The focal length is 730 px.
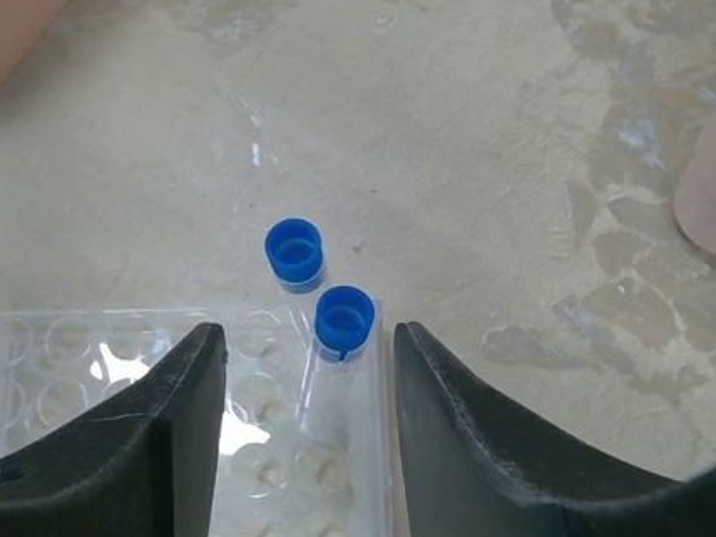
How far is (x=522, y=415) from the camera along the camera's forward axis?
9.8cm

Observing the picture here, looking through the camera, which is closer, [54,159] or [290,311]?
[290,311]

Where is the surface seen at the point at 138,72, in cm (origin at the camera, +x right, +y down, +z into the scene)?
(-8.7, -7.7, 28.0)

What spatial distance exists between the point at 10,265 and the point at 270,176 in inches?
3.91

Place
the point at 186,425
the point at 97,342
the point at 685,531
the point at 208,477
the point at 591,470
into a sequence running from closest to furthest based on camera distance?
the point at 685,531, the point at 591,470, the point at 186,425, the point at 208,477, the point at 97,342

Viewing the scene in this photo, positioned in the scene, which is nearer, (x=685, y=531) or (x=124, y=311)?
(x=685, y=531)

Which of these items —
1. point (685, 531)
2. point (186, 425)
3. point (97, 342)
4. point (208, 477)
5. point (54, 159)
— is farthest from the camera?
point (54, 159)

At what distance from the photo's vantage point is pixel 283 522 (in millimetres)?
226

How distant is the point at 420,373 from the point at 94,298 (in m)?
0.171

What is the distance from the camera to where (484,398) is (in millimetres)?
102

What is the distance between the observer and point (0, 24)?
264 millimetres

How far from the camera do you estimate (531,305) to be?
24.6 cm

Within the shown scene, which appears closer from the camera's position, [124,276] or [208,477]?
[208,477]

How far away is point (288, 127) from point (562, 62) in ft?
0.347

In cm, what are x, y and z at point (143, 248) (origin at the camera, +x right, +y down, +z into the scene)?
(-7.7, -0.7, 25.6)

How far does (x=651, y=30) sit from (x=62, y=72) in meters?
0.228

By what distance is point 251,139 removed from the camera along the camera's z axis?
0.269 m

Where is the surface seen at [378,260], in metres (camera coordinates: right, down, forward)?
(0.007, -0.003, 0.253)

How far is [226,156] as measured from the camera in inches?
10.52

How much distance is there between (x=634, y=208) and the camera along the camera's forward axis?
25.6 cm

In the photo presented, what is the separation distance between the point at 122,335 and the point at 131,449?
17.4 cm

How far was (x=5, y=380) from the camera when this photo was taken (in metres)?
0.242

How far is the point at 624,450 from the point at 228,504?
125 millimetres
